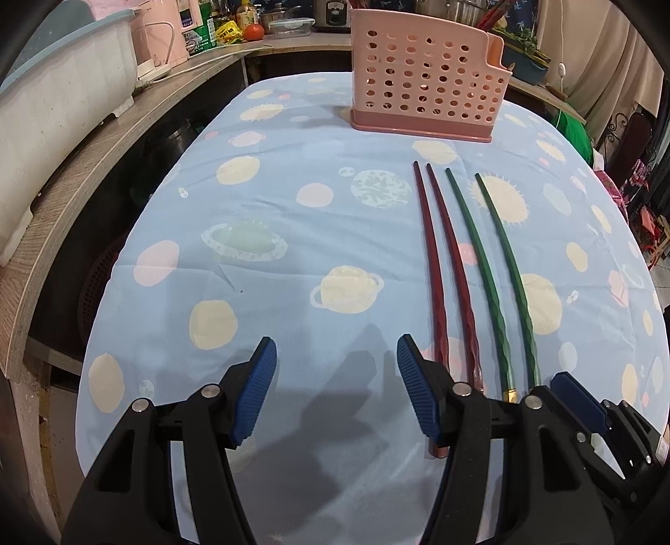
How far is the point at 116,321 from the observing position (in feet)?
0.476

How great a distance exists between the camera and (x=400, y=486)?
98 mm

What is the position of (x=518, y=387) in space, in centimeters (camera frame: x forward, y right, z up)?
(11.9, 11.5, -7.2)

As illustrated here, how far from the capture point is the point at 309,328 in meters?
0.146

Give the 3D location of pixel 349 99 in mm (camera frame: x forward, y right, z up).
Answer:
(309, 20, 246)

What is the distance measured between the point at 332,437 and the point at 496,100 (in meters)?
0.358

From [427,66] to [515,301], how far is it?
23.3 cm

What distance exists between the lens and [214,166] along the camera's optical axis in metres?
0.231

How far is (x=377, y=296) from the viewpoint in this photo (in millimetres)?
155

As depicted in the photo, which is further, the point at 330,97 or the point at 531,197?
the point at 330,97

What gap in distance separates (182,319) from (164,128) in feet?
1.670

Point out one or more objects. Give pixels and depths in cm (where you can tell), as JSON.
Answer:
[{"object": "wooden counter", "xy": [126, 138]}, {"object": "pink perforated utensil holder", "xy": [422, 80], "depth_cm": 19.9}, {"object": "blue planet-print tablecloth", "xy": [259, 260], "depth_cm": 17.1}, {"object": "white tub", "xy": [55, 109]}]

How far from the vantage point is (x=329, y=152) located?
9.18 inches

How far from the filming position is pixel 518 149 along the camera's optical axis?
25.4cm

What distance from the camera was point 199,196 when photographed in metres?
0.207

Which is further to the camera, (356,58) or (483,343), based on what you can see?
(356,58)

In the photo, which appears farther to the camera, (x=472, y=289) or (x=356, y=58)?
(x=356, y=58)

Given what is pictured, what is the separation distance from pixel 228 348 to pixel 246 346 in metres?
0.012
